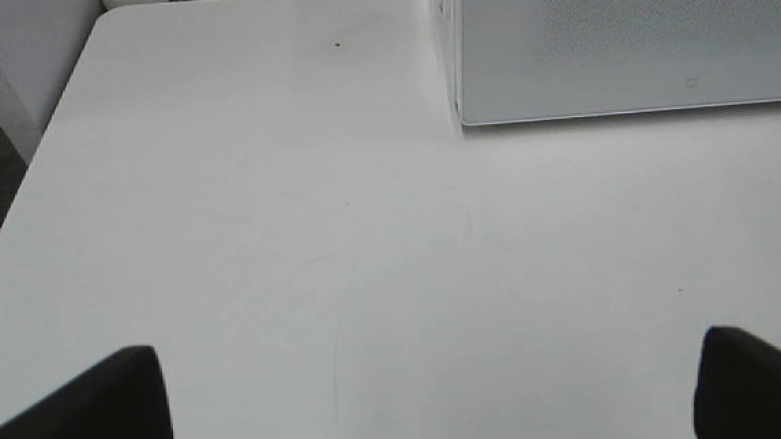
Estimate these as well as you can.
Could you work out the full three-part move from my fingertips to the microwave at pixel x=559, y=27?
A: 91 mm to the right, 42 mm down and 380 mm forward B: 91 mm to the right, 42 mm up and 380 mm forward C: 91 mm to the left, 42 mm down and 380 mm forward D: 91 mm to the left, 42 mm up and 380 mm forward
B: 91 mm to the right, 42 mm up and 380 mm forward

